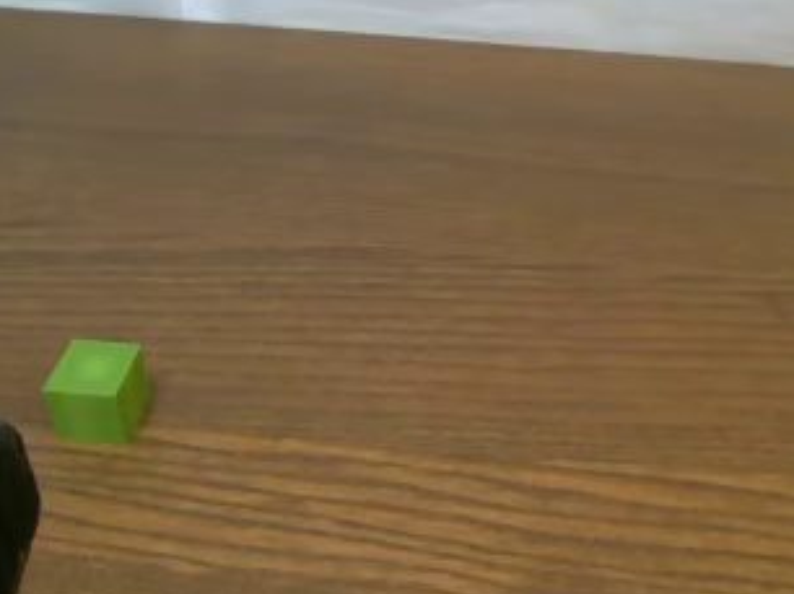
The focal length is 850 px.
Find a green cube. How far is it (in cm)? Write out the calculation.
Pixel: (99, 382)
Edges: (45, 391), (149, 391)
Apparent span = 149 − 45 = 104 px
True span ≈ 3.5 cm
Distance from the camera = focal length × true span / apparent span = 850 × 3.5 / 104 = 28.6 cm
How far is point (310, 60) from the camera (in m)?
0.593
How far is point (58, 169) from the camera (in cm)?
46.1
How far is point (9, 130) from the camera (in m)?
0.492
